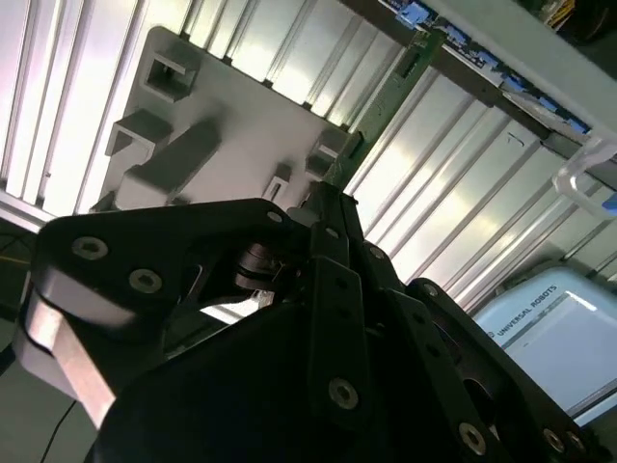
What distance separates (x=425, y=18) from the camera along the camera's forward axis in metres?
0.185

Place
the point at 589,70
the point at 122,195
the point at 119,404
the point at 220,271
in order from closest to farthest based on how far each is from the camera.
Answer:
the point at 119,404 → the point at 220,271 → the point at 589,70 → the point at 122,195

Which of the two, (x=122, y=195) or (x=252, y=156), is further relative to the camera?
(x=252, y=156)

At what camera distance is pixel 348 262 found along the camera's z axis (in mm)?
115

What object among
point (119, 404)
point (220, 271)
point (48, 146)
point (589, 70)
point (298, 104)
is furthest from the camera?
point (48, 146)

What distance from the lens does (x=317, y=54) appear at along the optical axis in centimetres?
32.3

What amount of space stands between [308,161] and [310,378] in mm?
293

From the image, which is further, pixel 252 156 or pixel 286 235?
pixel 252 156

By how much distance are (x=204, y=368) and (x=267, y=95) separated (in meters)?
0.307

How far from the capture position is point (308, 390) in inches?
2.51

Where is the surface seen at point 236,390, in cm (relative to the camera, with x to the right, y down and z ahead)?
(-1.2, 2.7, 6.4)

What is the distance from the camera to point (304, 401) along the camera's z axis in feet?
0.209

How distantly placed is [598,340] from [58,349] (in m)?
0.522

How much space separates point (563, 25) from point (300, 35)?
0.193m

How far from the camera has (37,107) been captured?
36.1cm

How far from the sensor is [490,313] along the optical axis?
0.407 m

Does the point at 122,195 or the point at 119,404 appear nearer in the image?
the point at 119,404

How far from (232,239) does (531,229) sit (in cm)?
38.3

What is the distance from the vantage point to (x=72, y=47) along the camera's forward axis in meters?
0.332

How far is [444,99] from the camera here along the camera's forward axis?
0.335 m

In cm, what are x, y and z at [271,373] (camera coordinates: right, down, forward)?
(-0.7, 2.7, 7.0)

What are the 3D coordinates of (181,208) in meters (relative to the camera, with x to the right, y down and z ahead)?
(-0.032, -0.005, 0.098)

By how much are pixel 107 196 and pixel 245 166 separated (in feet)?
0.481
